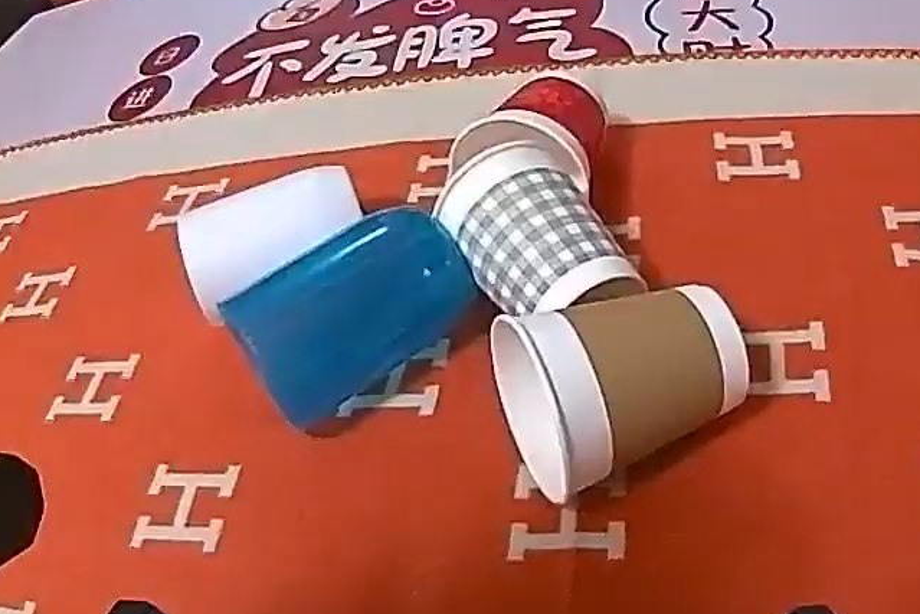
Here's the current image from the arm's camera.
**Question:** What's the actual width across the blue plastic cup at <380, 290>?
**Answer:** The blue plastic cup at <380, 290>: about 6.6 cm.

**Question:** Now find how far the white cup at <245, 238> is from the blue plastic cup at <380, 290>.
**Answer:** My estimate is 8.8 cm.

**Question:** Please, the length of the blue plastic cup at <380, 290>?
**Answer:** That's around 10.9 cm.

